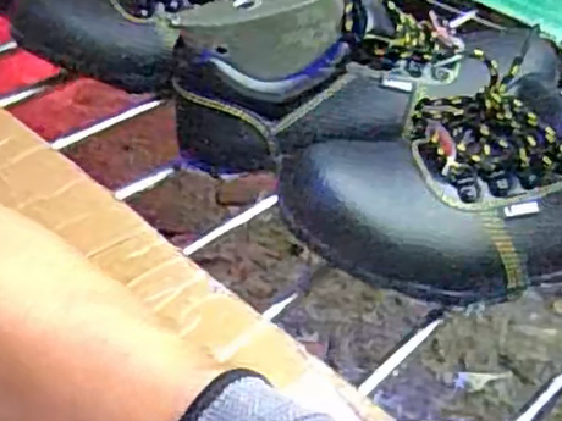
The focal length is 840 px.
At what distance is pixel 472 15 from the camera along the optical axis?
2.477 feet

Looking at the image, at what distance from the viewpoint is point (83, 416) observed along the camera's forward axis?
0.919ft

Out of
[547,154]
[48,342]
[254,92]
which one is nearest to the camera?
[48,342]

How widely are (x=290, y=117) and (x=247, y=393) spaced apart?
0.292 m

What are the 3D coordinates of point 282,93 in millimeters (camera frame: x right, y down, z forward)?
(1, -75, 531)

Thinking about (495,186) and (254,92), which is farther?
(254,92)

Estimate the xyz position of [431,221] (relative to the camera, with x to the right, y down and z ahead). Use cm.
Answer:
(8.1, 0.6, 44.8)

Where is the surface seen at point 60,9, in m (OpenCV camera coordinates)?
(-0.164, -0.151, 0.622)

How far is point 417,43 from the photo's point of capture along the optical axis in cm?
53.8

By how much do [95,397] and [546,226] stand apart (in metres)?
0.280

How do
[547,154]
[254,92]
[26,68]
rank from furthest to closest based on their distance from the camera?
[26,68] → [254,92] → [547,154]

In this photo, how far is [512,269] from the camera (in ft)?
1.488

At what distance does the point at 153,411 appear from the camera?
27.2cm

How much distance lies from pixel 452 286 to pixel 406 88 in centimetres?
15.5

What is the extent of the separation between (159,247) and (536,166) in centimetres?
20.6

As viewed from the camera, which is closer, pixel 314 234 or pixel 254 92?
pixel 314 234

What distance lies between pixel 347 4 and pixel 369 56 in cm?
3.7

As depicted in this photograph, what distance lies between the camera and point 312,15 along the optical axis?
0.515 m

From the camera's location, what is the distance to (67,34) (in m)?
0.607

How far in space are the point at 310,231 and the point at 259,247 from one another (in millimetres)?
413

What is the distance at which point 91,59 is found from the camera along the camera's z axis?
59.7 centimetres

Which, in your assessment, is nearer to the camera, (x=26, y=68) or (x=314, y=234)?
(x=314, y=234)

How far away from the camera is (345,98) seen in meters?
0.534
